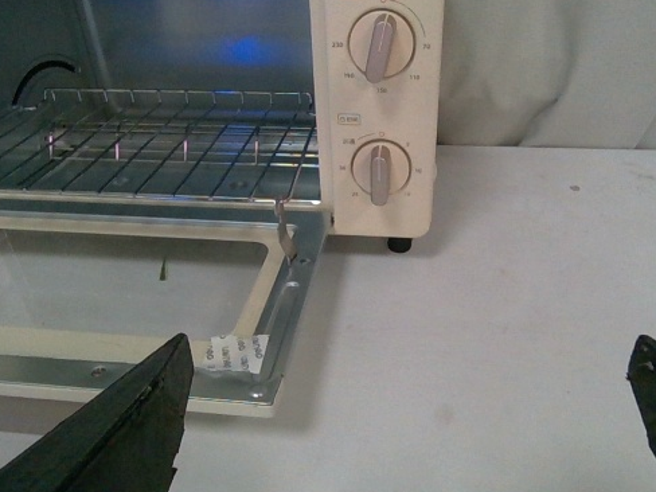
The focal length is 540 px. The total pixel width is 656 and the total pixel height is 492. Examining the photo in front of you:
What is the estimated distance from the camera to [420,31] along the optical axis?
0.914 feet

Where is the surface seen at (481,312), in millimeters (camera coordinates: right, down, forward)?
(98, 42, 338)

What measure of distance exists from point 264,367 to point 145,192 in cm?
18.6

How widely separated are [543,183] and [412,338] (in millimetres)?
240

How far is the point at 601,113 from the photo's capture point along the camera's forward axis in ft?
1.652

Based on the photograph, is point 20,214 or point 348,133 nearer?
point 348,133

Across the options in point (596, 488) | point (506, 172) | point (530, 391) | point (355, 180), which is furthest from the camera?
point (506, 172)

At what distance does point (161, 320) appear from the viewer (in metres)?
0.340

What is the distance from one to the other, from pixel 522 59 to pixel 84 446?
19.88 inches

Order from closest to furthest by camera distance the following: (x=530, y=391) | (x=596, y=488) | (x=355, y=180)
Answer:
(x=596, y=488)
(x=530, y=391)
(x=355, y=180)

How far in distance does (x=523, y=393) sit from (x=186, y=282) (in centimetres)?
22.5

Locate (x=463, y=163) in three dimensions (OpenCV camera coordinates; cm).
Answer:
(13.1, -8.0, 51.0)

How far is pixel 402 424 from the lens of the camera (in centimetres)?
27.1

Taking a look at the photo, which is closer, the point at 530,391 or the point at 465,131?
the point at 530,391

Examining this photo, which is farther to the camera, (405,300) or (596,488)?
(405,300)

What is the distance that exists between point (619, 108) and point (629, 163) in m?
0.055

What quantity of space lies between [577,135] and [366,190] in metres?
0.306

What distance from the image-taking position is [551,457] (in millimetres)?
251

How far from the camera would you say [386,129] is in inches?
12.35

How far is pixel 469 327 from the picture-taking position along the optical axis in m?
0.328

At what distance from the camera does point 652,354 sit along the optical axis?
9.0cm

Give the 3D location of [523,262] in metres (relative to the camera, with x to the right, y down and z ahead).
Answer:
(0.141, 0.012, 0.380)

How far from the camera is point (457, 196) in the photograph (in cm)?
46.0
